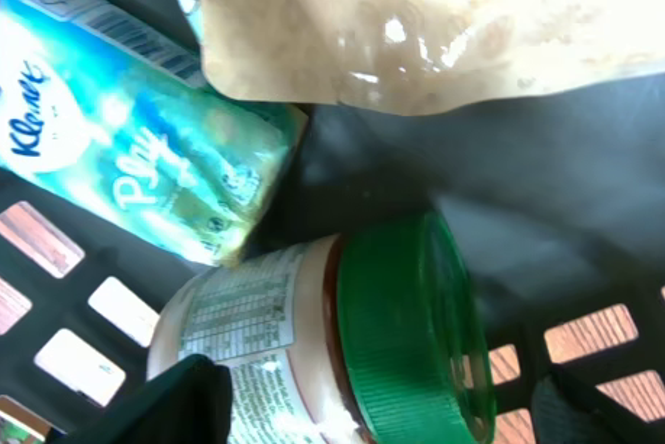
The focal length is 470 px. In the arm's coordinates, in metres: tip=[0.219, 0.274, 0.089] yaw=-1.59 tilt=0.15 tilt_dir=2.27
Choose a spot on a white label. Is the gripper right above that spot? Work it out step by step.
White label: at (241, 314)
Going straight down, the gripper lands at: (382, 339)
Error right in the picture ~ -0.038 m
Error up in the picture ~ -0.007 m, after correcting for the viewing angle (in raw pixels, the point is above the landing spot)
Picture right, in the arm's axes = (cos(yaw), sin(yaw)) = (cos(-1.59), sin(-1.59)) = (-0.019, -1.000)
Picture up, in the arm's axes = (-sin(yaw), cos(yaw)) = (1.000, -0.019)
Move = error right * picture right + error up * picture up = -0.038 * (-0.019, -1.000) + (-0.007) * (1.000, -0.019) = (-0.006, 0.038) m
Target = tip + move = (0.219, 0.274) + (-0.006, 0.038) = (0.213, 0.312) m
Length of the move = sqrt((-0.006)**2 + 0.038**2) = 0.038 m
Lined up (within 0.02 m)? 0.038 >= 0.02, so no
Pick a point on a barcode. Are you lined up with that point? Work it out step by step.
Barcode: at (112, 23)
Going straight down, the gripper lands at: (382, 339)
Error right in the picture ~ -0.072 m
Error up in the picture ~ 0.059 m
Picture right, in the arm's axes = (cos(yaw), sin(yaw)) = (cos(-1.59), sin(-1.59)) = (-0.019, -1.000)
Picture up, in the arm's axes = (-sin(yaw), cos(yaw)) = (1.000, -0.019)
Move = error right * picture right + error up * picture up = -0.072 * (-0.019, -1.000) + 0.059 * (1.000, -0.019) = (0.060, 0.071) m
Target = tip + move = (0.219, 0.274) + (0.060, 0.071) = (0.279, 0.345) m
Length of the move = sqrt(0.060**2 + 0.071**2) = 0.093 m
Lined up (within 0.02 m)? 0.093 >= 0.02, so no
